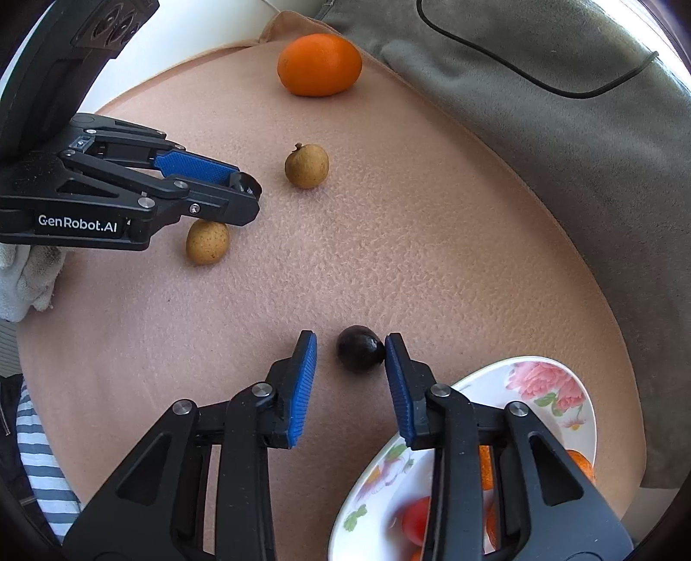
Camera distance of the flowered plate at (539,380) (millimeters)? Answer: 107mm.
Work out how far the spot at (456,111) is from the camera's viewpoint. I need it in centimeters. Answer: 18.2cm.
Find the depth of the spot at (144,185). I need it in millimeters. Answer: 79mm.
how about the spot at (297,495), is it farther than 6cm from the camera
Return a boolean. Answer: True
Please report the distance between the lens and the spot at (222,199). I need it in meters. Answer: 0.119m.
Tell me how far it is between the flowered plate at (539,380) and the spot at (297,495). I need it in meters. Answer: 0.138m.
